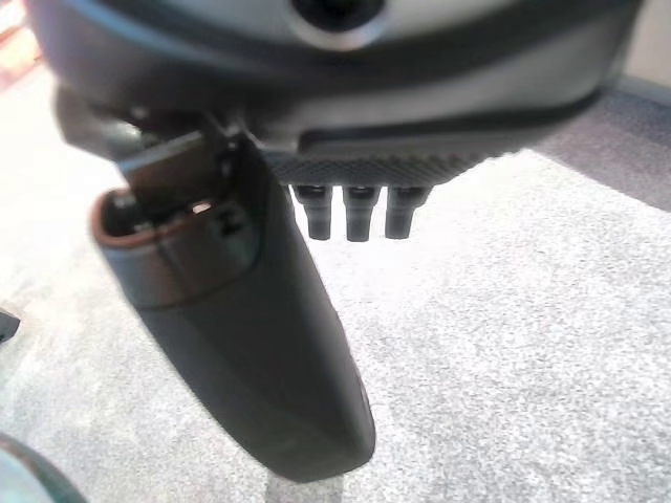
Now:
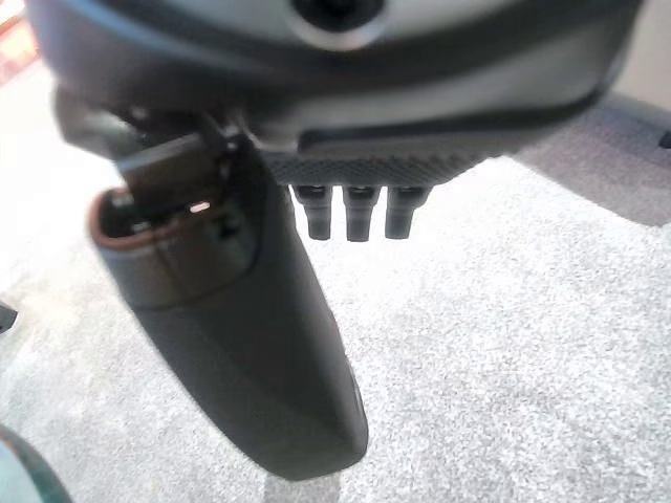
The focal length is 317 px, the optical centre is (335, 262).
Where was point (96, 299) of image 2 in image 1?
[102, 304]
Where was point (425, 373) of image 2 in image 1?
[453, 373]
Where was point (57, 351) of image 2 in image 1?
[62, 359]
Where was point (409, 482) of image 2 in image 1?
[442, 489]
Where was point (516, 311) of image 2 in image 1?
[547, 306]
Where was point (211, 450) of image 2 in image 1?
[228, 458]
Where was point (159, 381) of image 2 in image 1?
[171, 388]
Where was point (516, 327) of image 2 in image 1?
[548, 322]
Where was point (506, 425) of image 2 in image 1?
[544, 426]
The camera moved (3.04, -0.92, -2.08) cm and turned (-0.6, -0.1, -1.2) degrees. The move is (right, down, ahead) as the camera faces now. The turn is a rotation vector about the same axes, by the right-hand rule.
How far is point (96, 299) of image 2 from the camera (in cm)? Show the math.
Match in image 1: (102, 304)
Lens distortion: small
Without the rotation = (102, 304) rotated by (0.6, 0.1, 1.2) degrees = (102, 296)
Shift in x = 102 - 96 = 6 px, too small to triangulate
Estimated depth ~ 72.5 cm
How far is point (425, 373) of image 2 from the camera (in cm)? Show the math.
Match in image 1: (453, 373)
Lens distortion: small
Without the rotation = (453, 373) rotated by (0.6, 0.1, 1.2) degrees = (451, 372)
Shift in x = 451 - 425 = 26 px
Pixels from centre = 451 - 335 = 116 px
Depth = (focal length * move right - pixels from centre * move ahead) / shift = (317 * 3.04 - 116 * (-2.08)) / 26 = (963.68 - (-241.28)) / 26 = 1204.96 / 26 = 46.3 cm
